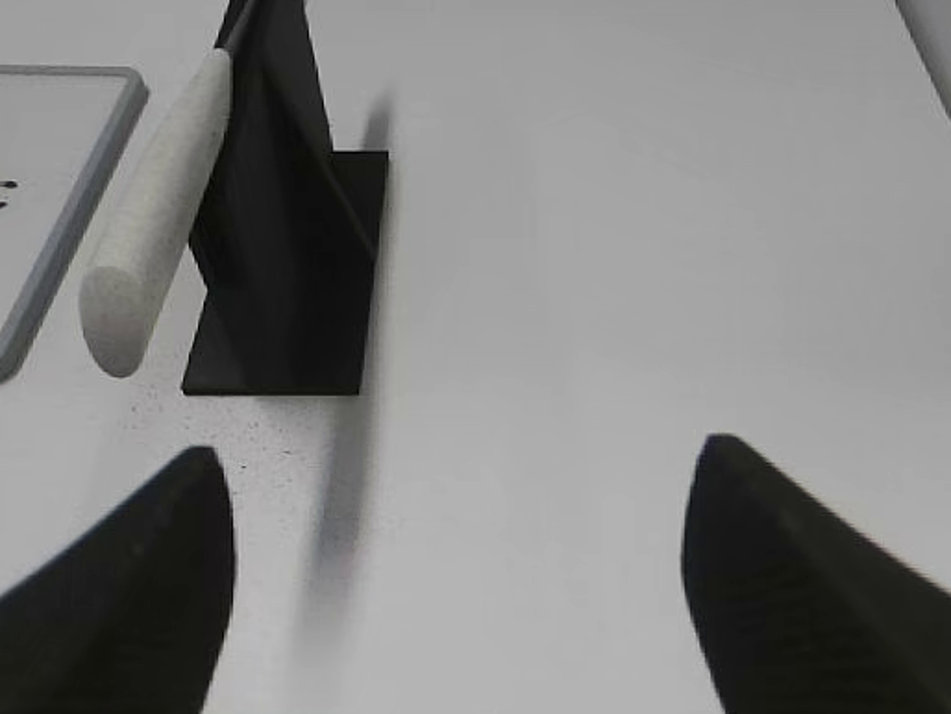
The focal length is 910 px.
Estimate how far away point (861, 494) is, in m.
0.36
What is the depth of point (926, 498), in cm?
36.0
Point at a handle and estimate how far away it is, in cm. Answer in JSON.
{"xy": [130, 272], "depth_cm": 24.4}
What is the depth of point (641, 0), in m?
0.58
